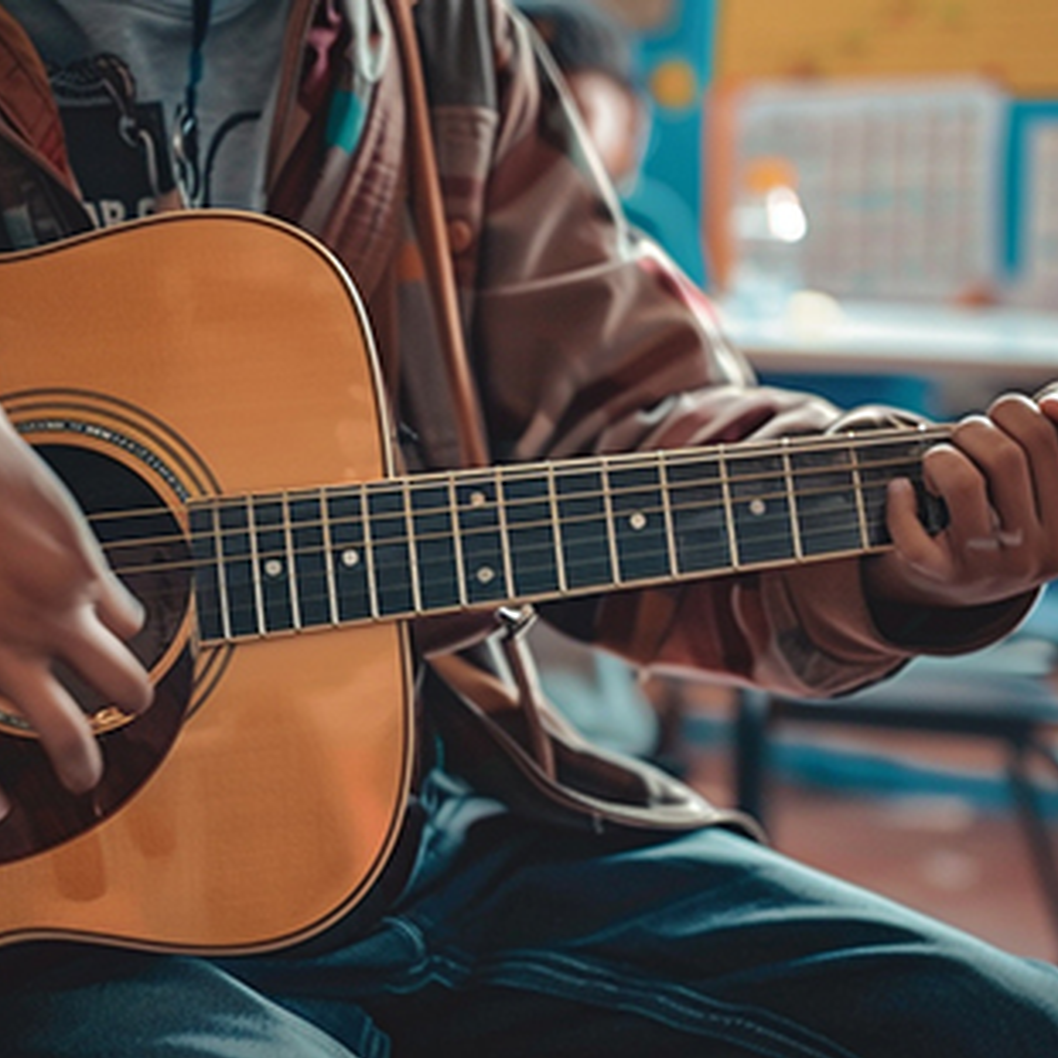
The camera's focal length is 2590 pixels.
Operator: What's the depth of the fret wire @ (257, 564) in this frame, in feet? Digits only.
Robot: 3.7
Operator: Tell me which of the fretboard and the white bottle is more distant from the lens.
Robot: white bottle
Operator: Calculate the distance from the white bottle @ (766, 240) to the fret wire @ (257, 564). In feet, please. Digits only.
Robot: 6.2
Operator: What is the depth value of the spot at (626, 394), in feet? Digits only.
Robot: 4.3
Operator: What's the depth to the spot at (745, 110), in feet? Digits only.
Robot: 10.4
Operator: distance the fretboard @ (571, 527) and the spot at (155, 336)
In feet, please. Digits only.
Robot: 0.7
Operator: Along the viewing direction, how far away is the spot at (950, 165), in feet? Digits only.
Robot: 9.8
